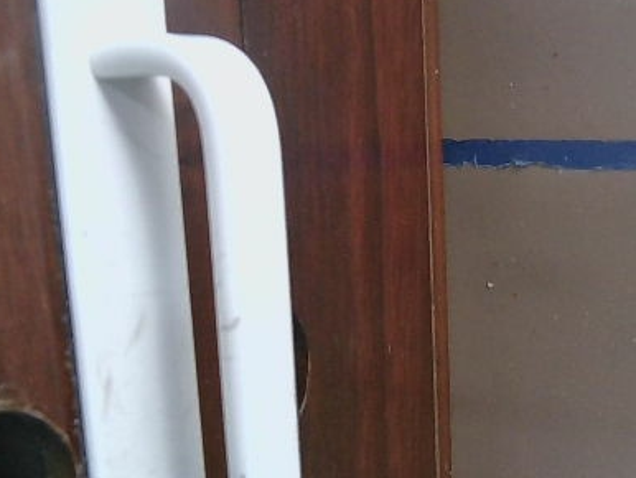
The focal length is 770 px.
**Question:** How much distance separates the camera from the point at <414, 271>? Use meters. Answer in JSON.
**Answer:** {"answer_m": 0.266}

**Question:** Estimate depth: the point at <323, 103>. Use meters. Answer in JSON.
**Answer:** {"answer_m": 0.214}

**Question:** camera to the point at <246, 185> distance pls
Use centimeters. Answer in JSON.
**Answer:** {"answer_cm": 12.8}

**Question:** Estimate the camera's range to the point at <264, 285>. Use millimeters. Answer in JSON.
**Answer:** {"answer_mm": 131}

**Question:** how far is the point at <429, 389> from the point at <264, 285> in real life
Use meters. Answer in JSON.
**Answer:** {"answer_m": 0.163}

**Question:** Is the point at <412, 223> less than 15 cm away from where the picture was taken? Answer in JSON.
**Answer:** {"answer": false}

